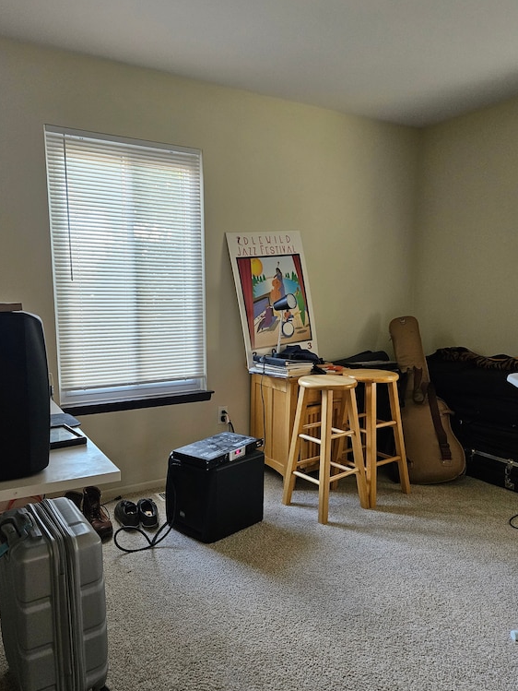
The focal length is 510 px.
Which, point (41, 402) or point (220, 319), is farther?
point (220, 319)

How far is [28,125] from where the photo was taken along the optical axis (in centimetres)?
257

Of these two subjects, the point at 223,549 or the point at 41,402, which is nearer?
the point at 41,402

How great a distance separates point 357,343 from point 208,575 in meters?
2.26

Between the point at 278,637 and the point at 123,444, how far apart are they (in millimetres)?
1551

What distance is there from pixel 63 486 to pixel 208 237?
2.22 m

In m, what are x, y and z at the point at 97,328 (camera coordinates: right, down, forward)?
(-0.91, -0.09, 2.86)

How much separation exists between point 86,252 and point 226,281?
88 cm

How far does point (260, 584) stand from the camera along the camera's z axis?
2.08 meters

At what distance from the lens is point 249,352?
334 centimetres

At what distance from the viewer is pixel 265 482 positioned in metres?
3.24

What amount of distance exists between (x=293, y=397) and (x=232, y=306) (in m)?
0.73

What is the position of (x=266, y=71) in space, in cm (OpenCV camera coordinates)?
(4, -154, 289)

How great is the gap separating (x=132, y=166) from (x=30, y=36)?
742 millimetres

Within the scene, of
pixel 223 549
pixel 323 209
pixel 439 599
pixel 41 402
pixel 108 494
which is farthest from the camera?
pixel 323 209

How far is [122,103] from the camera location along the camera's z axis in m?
2.81

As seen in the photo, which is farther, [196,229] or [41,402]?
[196,229]

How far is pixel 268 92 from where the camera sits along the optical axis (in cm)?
323

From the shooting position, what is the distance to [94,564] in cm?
145

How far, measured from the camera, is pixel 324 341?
3.74 m

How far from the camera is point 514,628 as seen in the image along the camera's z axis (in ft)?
5.97

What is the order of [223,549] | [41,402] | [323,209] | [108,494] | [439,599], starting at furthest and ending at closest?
[323,209] > [108,494] > [223,549] > [439,599] > [41,402]

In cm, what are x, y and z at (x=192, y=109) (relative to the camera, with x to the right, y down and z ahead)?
(-40, -140, 303)
